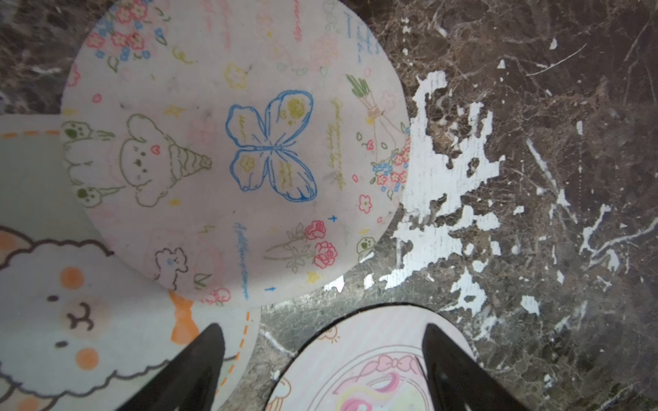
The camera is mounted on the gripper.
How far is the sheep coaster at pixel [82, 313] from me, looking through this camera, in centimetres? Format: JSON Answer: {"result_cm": 11.5}
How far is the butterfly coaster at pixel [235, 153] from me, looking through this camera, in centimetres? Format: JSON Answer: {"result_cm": 12.5}
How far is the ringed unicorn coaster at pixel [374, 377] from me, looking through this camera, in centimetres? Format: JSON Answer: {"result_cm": 16.4}
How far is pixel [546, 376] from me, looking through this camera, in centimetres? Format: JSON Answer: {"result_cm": 21.5}
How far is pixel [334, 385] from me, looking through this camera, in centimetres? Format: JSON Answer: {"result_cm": 15.7}
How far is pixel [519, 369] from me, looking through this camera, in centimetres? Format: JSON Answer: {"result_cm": 20.5}
